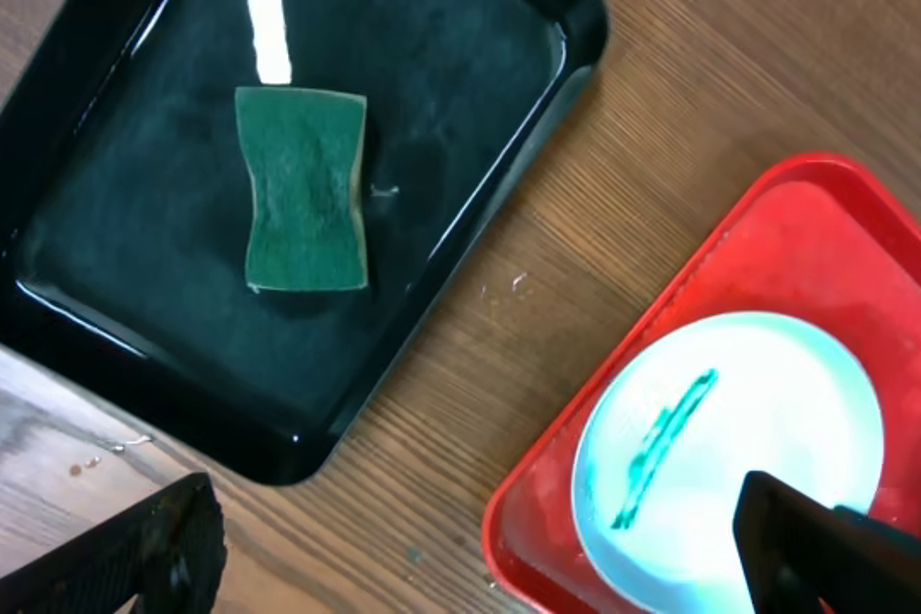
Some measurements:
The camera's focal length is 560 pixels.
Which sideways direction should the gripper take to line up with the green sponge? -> left
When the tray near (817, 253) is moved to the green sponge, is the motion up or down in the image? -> up
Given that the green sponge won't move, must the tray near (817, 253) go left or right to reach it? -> left
